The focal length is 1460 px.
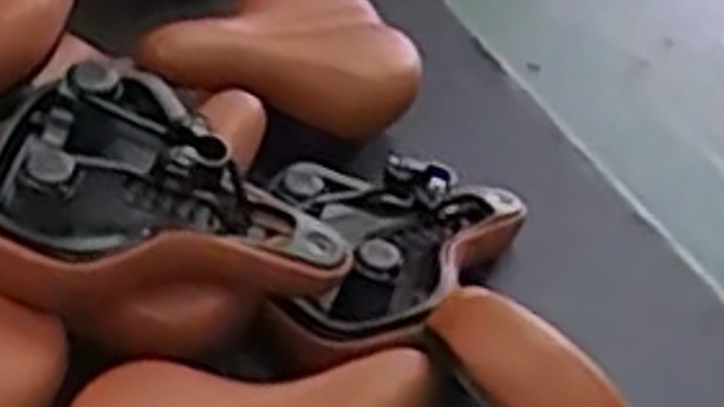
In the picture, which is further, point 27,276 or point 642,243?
point 642,243

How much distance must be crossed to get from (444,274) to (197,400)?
0.233 m

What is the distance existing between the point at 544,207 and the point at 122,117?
420 millimetres

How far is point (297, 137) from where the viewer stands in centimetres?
121.8

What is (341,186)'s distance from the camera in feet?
3.645

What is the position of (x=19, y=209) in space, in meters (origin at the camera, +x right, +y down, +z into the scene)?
(-0.216, 0.004, 0.909)

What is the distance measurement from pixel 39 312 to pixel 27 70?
0.191m

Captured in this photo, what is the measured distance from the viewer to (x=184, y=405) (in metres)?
0.900

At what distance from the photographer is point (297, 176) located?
1073 mm

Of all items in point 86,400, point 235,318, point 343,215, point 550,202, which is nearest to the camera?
point 86,400

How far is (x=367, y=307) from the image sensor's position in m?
1.020

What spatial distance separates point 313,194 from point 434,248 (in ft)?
0.329

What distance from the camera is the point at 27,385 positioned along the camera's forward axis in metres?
0.922

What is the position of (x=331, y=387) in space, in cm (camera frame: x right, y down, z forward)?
(-2.0, 11.5, 92.4)

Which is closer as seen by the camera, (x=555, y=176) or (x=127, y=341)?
(x=127, y=341)

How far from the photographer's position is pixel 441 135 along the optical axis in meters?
1.362

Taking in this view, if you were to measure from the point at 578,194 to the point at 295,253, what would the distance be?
0.373m

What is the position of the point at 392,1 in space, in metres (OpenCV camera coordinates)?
(0.032, -0.212, 1.520)

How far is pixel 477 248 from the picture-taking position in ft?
3.761

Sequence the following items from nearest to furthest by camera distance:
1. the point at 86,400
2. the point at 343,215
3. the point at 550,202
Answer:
the point at 86,400 < the point at 343,215 < the point at 550,202

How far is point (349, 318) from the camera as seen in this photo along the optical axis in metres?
1.022

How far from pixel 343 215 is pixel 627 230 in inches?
10.06

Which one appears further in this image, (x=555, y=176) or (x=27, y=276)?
(x=555, y=176)
